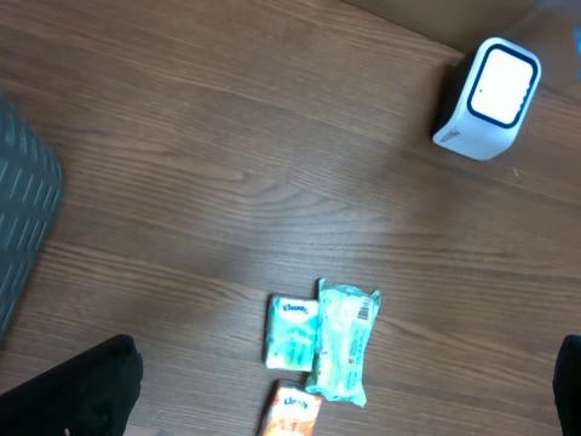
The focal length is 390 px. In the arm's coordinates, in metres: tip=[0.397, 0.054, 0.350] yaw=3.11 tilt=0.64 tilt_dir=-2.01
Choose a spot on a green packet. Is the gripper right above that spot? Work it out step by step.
Green packet: pixel (349, 308)
Spot straight below the gripper: (237, 286)
Error right in the picture ≈ 0.122 m
Error up in the picture ≈ -0.024 m
Picture right, in the arm's axes = (cos(yaw), sin(yaw)) = (cos(3.11), sin(3.11)) = (-1.000, 0.032)
Picture up, in the arm's axes = (-sin(yaw), cos(yaw)) = (-0.032, -1.000)
Move = error right × picture right + error up × picture up = 0.122 × (-1.000, 0.032) + (-0.024) × (-0.032, -1.000) = (-0.121, 0.028) m
Goal = tip + move = (0.397, 0.054) + (-0.121, 0.028) = (0.276, 0.082) m
Distance to move = √((-0.121)² + 0.028²) = 0.124 m
Lined up (within 0.02 m)? 0.124 ≥ 0.02, so no
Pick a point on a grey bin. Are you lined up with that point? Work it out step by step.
Grey bin: pixel (3, 177)
Spot straight below the gripper: (237, 286)
Error right in the picture ≈ -0.167 m
Error up in the picture ≈ 0.080 m
Picture right, in the arm's axes = (cos(yaw), sin(yaw)) = (cos(3.11), sin(3.11)) = (-1.000, 0.032)
Picture up, in the arm's axes = (-sin(yaw), cos(yaw)) = (-0.032, -1.000)
Move = error right × picture right + error up × picture up = -0.167 × (-1.000, 0.032) + 0.080 × (-0.032, -1.000) = (0.164, -0.085) m
Goal = tip + move = (0.397, 0.054) + (0.164, -0.085) = (0.561, -0.031) m
Distance to move = √(0.164² + (-0.085)²) = 0.185 m
Lined up (within 0.02 m)? 0.185 ≥ 0.02, so no
